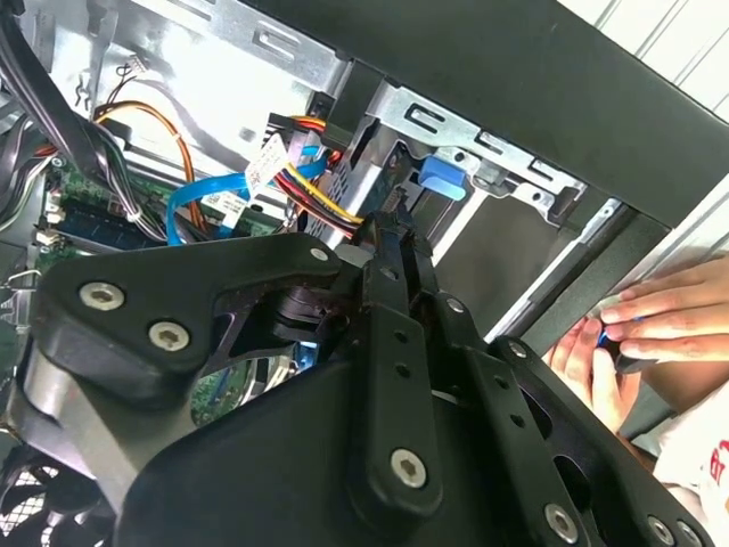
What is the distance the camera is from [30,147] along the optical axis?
0.798 feet

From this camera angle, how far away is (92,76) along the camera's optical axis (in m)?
0.215

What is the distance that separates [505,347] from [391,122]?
7.2cm

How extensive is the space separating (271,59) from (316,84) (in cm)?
1.3

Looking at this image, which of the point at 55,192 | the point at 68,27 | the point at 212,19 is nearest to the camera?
the point at 212,19

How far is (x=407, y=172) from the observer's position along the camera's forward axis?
162mm

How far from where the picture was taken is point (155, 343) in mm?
68

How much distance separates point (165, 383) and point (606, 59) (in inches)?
5.39

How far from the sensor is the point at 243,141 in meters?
0.302

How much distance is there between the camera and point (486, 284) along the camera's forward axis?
0.754ft

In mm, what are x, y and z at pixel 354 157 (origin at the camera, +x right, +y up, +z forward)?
(-3, 51, 201)

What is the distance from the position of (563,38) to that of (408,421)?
0.110 m

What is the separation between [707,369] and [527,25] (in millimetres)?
656

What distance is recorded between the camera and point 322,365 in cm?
8.7

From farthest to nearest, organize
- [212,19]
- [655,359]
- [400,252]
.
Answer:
[655,359]
[400,252]
[212,19]

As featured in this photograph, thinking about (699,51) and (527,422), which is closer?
(527,422)

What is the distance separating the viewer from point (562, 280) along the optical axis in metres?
0.178

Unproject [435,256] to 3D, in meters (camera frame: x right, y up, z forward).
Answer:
(0.030, 0.006, 0.184)

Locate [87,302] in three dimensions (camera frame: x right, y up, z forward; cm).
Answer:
(-4.2, -0.5, 6.8)

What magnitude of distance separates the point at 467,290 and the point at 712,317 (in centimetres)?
26.2

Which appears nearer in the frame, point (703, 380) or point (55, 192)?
point (55, 192)

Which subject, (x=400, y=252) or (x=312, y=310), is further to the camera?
(x=400, y=252)

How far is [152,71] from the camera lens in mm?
270
